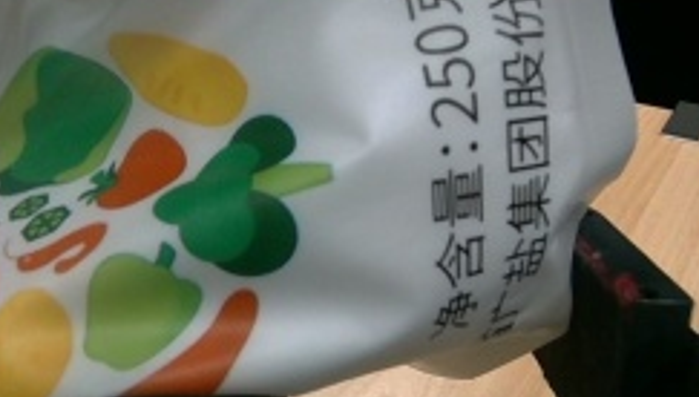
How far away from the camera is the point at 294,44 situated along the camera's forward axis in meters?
0.07

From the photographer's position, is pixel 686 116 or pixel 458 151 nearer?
pixel 458 151

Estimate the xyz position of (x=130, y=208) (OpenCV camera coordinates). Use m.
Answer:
(-0.024, 0.001, 0.068)

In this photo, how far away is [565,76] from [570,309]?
0.03m

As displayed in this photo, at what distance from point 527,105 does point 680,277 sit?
0.23 metres

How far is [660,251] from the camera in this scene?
0.27m

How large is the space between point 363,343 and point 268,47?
3.4 cm

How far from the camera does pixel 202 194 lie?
0.07 m

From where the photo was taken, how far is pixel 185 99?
70 millimetres

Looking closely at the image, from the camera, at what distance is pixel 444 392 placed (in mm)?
215

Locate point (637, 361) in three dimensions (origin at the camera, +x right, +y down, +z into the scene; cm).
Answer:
(3.3, 1.9, 7.2)

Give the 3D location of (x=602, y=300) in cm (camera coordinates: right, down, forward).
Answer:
(3.1, 1.2, 7.5)

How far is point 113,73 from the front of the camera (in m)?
0.07

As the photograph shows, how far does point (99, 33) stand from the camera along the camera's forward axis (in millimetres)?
73

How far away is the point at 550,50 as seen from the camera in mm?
71

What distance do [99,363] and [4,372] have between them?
0.033 feet

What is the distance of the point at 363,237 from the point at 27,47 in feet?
0.15

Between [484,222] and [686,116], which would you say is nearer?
[484,222]

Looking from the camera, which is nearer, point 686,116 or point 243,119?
point 243,119

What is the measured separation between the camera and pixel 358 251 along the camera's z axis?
6.6 cm

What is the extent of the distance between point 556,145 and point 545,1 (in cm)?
1.6
